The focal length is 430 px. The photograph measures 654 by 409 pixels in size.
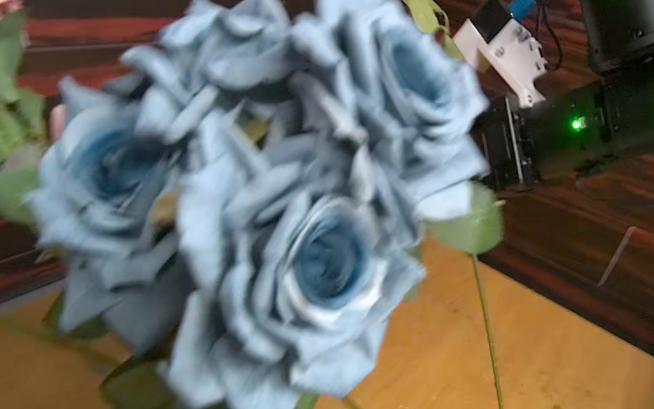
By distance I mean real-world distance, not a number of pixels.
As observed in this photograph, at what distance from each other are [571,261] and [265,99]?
2.262 feet

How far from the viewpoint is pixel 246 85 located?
0.459 feet

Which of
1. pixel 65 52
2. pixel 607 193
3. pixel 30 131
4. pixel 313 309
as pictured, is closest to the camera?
pixel 313 309

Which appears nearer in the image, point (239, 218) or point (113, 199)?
point (239, 218)

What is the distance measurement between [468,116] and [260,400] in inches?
4.13

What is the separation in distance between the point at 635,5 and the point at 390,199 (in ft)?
0.731

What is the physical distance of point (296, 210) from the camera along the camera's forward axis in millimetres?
118

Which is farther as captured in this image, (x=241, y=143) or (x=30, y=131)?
(x=30, y=131)

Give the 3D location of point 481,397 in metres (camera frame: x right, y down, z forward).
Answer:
(0.193, 0.224, 0.493)

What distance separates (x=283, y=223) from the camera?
117 mm

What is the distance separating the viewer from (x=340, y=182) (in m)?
0.123

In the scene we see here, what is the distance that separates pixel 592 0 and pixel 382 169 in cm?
22.2

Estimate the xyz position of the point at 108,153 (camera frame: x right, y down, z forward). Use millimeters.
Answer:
(-72, -15, 156)

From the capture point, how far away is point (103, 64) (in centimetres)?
56.4

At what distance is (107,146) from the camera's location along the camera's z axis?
155mm

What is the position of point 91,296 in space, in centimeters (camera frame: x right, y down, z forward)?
(-8.3, 3.2, 16.1)

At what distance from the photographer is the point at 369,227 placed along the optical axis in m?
0.123

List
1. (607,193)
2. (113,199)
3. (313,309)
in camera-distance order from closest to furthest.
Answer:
(313,309)
(113,199)
(607,193)

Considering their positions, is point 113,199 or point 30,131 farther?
point 30,131

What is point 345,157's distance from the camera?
0.407 feet

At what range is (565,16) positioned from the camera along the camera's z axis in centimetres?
58.7

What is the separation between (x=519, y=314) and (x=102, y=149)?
0.630 metres

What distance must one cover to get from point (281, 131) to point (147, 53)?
53 mm
